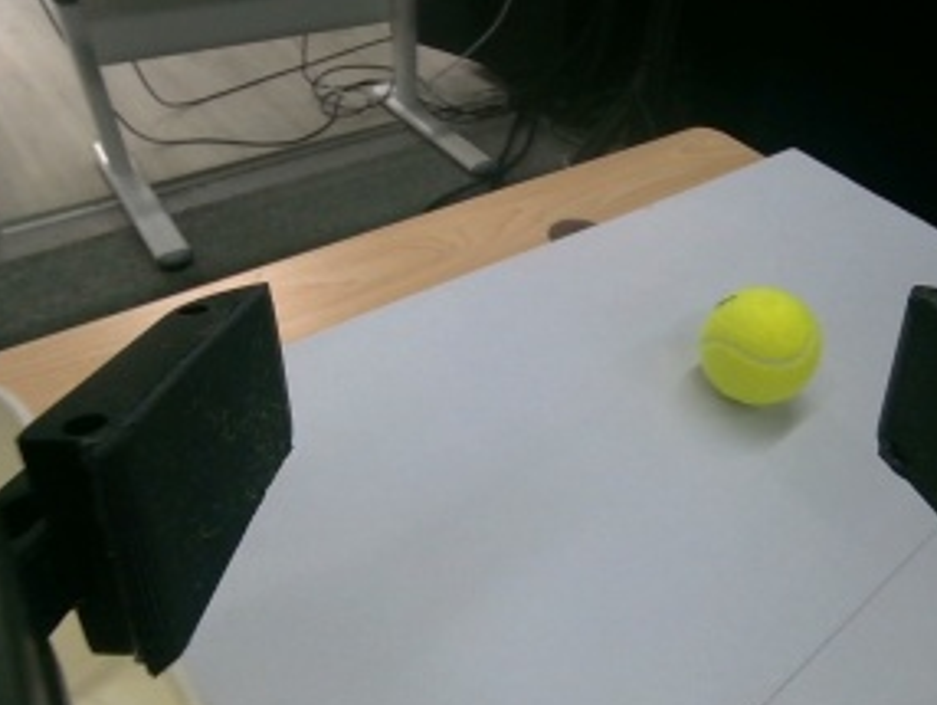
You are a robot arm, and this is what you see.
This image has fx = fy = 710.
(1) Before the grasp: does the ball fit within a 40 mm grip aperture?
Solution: No.
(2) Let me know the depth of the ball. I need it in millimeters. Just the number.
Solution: 371
